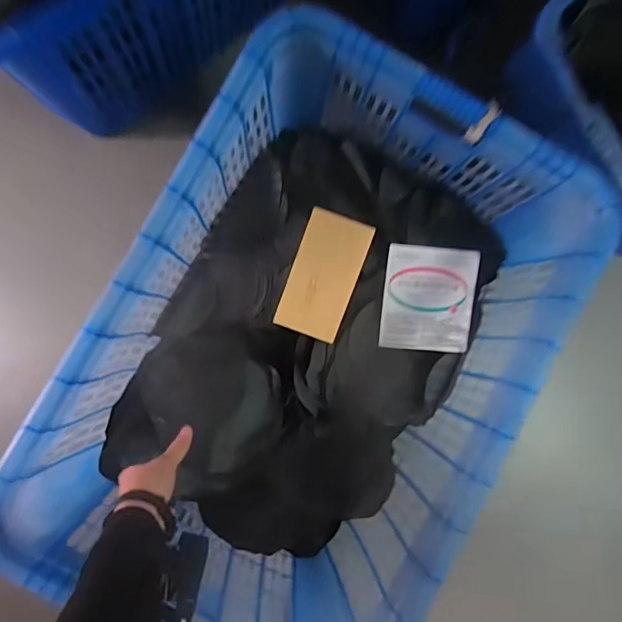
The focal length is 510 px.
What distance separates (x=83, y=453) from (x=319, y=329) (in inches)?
15.29

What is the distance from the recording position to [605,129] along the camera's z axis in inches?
26.10

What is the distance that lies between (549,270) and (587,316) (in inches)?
43.87

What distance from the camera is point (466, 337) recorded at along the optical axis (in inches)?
32.12

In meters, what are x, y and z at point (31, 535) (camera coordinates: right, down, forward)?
(-0.330, 0.265, 0.601)

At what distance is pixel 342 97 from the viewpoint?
28.63 inches

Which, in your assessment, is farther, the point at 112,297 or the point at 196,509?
the point at 196,509

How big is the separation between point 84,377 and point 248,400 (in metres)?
0.314

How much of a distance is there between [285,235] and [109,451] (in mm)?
444

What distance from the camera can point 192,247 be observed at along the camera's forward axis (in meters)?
0.773

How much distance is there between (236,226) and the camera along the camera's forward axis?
799 millimetres

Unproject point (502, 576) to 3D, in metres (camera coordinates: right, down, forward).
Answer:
(0.622, 0.863, 1.657)

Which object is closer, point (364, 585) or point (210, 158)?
point (210, 158)

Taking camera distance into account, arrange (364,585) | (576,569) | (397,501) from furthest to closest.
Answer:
1. (576,569)
2. (397,501)
3. (364,585)

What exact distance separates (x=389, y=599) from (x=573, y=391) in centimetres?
130.7

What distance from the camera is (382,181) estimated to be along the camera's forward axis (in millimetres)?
803

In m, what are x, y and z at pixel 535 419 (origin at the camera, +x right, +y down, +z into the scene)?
(0.765, 0.368, 1.732)

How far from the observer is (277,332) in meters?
0.827

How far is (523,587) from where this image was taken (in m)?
1.723

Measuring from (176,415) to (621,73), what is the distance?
0.799 meters

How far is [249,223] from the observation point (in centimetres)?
79.7

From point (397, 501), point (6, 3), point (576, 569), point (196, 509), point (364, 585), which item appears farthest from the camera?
point (576, 569)
